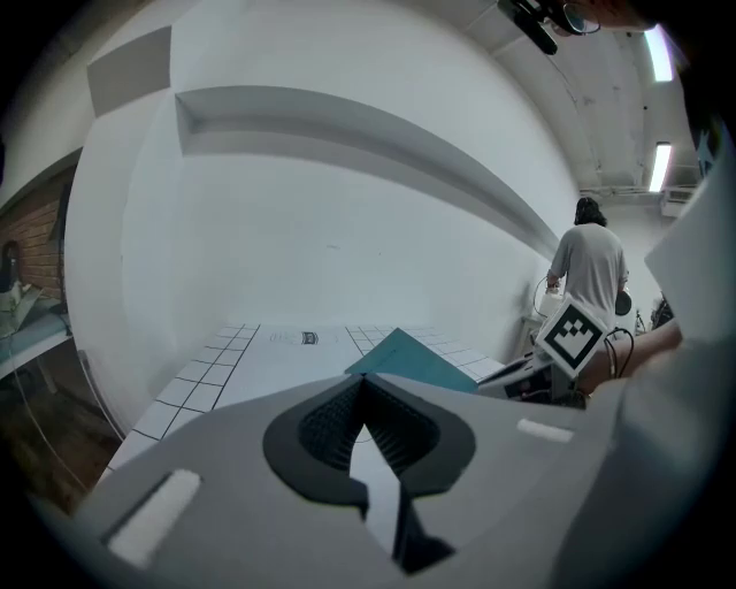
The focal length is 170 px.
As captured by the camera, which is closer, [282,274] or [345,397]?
[345,397]

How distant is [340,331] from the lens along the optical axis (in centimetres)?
57.0

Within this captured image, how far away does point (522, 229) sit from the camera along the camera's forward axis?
0.89 m

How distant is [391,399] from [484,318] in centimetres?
108.0

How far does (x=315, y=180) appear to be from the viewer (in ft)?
1.56

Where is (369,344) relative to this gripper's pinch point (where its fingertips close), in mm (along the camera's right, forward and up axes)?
(2, 399, -100)

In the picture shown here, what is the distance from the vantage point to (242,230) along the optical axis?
1.439 ft

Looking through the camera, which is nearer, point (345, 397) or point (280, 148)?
point (345, 397)

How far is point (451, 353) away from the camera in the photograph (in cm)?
48.9

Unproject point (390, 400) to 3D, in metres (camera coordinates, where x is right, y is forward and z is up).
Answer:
(0.012, 0.079, -0.054)

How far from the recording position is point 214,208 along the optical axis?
390 millimetres

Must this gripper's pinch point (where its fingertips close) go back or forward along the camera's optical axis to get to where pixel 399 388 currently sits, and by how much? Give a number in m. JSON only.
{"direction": "back", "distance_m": 0.024}

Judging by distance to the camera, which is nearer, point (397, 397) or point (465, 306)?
point (397, 397)

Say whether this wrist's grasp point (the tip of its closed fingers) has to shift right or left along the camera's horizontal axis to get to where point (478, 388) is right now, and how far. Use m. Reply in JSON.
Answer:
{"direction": "right", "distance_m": 0.152}

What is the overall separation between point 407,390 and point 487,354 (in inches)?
51.05

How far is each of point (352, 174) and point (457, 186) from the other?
1.565ft

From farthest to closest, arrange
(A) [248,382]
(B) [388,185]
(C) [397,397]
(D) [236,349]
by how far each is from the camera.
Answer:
(B) [388,185]
(D) [236,349]
(A) [248,382]
(C) [397,397]

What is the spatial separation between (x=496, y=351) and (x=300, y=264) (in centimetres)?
137.9

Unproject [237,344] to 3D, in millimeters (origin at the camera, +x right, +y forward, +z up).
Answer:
(-333, 382, -133)

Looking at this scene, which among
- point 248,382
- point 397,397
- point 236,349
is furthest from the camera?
point 236,349

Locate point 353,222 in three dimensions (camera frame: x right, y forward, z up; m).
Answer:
(-0.042, 0.548, 0.233)

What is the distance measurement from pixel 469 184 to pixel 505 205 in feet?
1.04

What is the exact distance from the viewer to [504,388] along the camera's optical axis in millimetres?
174

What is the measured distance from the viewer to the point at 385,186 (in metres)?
0.55

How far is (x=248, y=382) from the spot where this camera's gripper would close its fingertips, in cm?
29.7

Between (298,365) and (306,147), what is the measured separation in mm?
624

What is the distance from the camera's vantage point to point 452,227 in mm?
686
